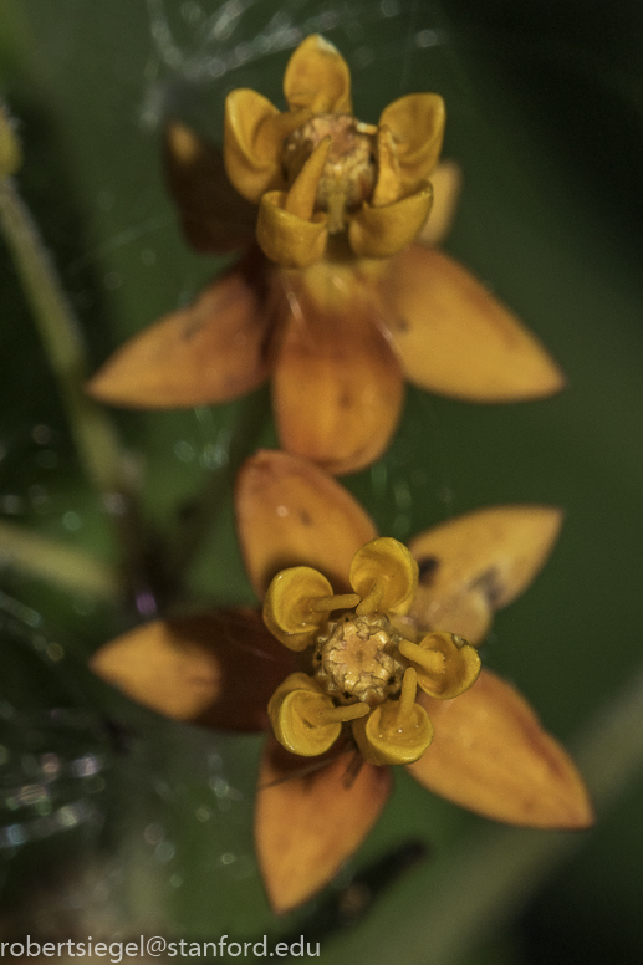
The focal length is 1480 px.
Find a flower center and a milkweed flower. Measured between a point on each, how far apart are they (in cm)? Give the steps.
Flower center: pixel (340, 163), depth ≈ 4.1 cm
Milkweed flower: pixel (424, 612), depth ≈ 4.0 cm
Difference in the image plane ≈ 1.2 cm
Depth difference = 4.1 − 4.0 = 0.1 cm
Straight-line distance = √(difference in the image plane² + depth difference²) = √(1.2² + 0.1²) = 1.2 cm
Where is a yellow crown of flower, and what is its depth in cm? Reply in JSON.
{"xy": [331, 162], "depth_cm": 4.1}
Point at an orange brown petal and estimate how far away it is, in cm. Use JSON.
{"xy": [335, 371], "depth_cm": 4.1}
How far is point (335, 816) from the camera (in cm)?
3.7
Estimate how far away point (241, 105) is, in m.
0.041
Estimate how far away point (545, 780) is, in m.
0.038
